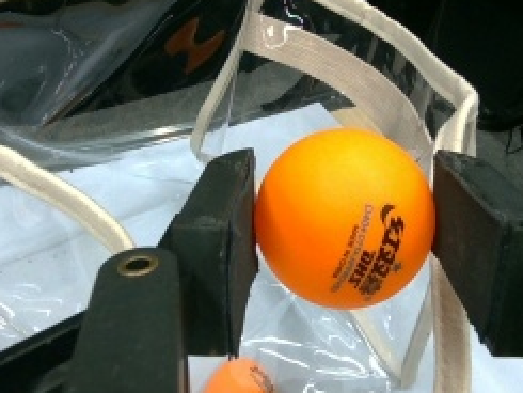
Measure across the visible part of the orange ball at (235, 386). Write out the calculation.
Physical size ~ 3.5 cm
Edges: (205, 386), (272, 386)
Apparent size = 272 - 205 = 67 px
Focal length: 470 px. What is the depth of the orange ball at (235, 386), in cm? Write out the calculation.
Distance from the camera = focal length * physical size / apparent size = 470 * 3.5 / 67 = 24.6 cm
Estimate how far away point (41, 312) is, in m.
0.291
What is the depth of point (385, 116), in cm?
25.8
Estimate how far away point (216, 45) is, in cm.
30.0
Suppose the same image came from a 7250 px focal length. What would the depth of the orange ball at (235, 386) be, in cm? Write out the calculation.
Distance from the camera = focal length * physical size / apparent size = 7250 * 3.5 / 67 = 378.7 cm
